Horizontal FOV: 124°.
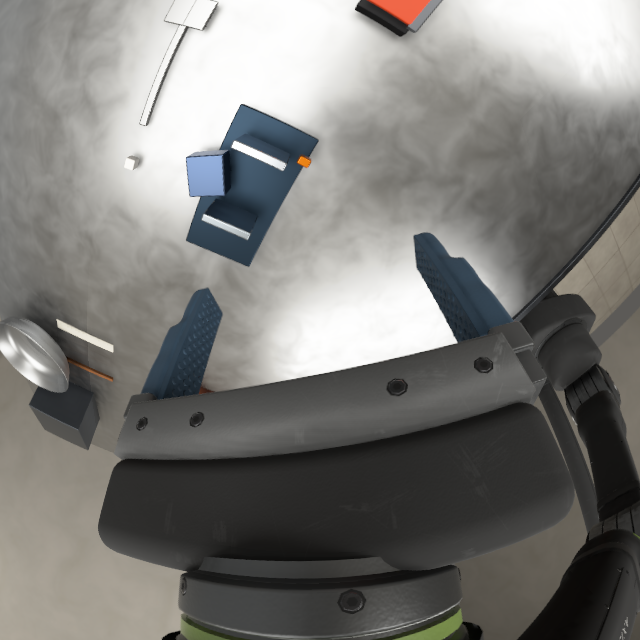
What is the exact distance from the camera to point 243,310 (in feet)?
1.568

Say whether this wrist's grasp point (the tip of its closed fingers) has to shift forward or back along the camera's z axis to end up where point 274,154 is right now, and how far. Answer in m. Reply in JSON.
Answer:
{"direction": "forward", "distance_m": 0.114}

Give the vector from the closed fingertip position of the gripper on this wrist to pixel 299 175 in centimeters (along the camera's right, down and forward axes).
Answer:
(-2.0, -15.3, 17.9)

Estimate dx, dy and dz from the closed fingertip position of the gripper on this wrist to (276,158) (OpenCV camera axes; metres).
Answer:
(-0.038, -0.136, 0.107)

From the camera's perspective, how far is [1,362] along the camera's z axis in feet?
4.297

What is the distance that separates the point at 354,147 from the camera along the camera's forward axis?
308 mm

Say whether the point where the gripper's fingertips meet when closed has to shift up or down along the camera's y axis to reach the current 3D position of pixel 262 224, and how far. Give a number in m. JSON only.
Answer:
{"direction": "up", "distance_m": 0.100}

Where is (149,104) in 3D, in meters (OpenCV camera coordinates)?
(-0.201, -0.254, 0.243)

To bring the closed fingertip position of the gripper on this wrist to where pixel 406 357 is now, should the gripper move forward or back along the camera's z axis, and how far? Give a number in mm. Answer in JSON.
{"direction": "back", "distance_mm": 85}

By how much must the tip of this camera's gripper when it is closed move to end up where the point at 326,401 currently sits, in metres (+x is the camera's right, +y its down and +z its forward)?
(0.006, 0.041, -0.088)

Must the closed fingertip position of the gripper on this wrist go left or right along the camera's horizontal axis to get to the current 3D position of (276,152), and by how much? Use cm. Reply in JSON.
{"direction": "left", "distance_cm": 4.1}

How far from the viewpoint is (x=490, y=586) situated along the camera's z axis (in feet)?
5.950

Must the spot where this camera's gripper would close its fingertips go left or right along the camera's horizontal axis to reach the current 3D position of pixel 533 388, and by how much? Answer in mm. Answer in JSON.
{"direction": "right", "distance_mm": 51}

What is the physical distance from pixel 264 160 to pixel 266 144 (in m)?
0.043

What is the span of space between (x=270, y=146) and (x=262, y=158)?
4.2cm

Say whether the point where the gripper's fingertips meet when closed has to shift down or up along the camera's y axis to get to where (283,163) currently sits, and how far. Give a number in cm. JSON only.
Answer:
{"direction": "up", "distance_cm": 13.1}

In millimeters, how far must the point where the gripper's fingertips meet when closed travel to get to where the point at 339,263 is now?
277

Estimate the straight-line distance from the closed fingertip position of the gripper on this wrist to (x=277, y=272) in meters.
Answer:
0.286

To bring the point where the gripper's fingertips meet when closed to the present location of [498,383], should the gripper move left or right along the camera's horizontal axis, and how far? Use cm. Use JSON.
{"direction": "right", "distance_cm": 4.3}

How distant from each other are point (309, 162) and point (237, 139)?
7.9 cm
